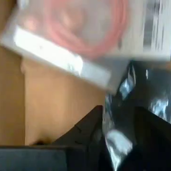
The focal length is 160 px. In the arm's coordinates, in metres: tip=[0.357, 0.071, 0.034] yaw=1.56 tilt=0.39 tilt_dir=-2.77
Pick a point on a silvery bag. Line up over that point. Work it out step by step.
Silvery bag: at (143, 90)
Going straight down, the gripper lands at: (121, 104)
Error right in the picture: about 0.020 m
Error up in the picture: about 0.014 m
Picture right, in the arm's axes = (cos(yaw), sin(yaw)) = (cos(1.56), sin(1.56)) = (0.011, 1.000)
Picture up, in the arm's axes = (-sin(yaw), cos(yaw)) = (-1.000, 0.011)
Move = error right * picture right + error up * picture up = 0.020 * (0.011, 1.000) + 0.014 * (-1.000, 0.011) = (-0.014, 0.020) m
Goal = tip + move = (0.357, 0.071) + (-0.014, 0.020) = (0.343, 0.091) m
Distance to move = sqrt((-0.014)^2 + 0.020^2) = 0.024 m
Lined up before the move (within 0.02 m)? 0.024 >= 0.02, so no
